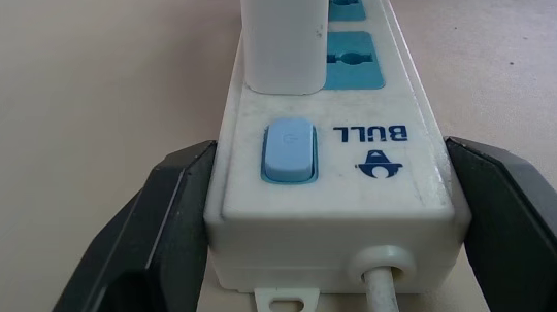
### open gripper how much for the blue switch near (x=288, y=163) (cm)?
Around 1.2 cm, I'd say.

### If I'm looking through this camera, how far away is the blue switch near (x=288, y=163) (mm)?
Looks like 91 mm.

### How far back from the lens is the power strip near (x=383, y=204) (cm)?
8.5 cm, roughly.

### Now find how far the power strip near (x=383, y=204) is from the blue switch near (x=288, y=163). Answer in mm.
Estimated: 22 mm.

